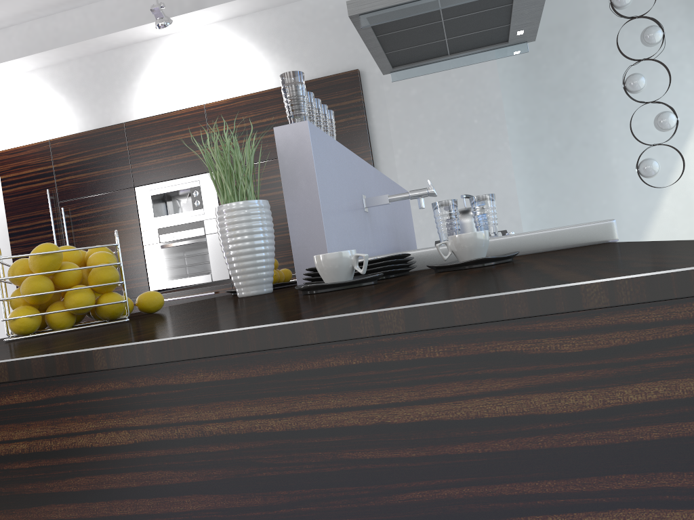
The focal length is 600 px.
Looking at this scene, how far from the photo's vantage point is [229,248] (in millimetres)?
1553

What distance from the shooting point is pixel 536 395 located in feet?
1.52

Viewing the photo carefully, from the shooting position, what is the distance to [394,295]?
641mm

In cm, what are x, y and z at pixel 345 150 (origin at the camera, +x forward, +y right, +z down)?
(205, -1, -37)

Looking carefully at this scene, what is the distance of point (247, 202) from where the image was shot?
1546 mm

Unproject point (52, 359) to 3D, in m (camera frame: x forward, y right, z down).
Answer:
(0.55, -0.27, 0.09)

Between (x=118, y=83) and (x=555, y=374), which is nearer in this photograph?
(x=555, y=374)

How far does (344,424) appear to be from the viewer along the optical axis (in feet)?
1.63

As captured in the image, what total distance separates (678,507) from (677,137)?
5674 mm

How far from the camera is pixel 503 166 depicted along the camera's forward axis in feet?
15.7

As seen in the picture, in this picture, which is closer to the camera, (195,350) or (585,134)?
(195,350)

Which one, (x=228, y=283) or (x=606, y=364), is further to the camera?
(x=228, y=283)

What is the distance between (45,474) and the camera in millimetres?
563

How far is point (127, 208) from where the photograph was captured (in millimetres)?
5480

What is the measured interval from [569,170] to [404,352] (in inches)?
215

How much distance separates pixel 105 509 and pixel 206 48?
210 inches

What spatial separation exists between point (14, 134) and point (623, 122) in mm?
5704

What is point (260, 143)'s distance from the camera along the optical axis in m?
5.18

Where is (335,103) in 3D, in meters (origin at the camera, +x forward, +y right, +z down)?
(5.02, -0.10, -1.31)

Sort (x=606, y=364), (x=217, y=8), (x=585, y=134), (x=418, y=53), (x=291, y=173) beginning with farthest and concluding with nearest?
(x=585, y=134) → (x=217, y=8) → (x=418, y=53) → (x=291, y=173) → (x=606, y=364)

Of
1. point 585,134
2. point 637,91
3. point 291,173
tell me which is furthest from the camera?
point 585,134

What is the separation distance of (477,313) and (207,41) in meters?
5.43

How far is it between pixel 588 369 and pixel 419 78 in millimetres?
4758
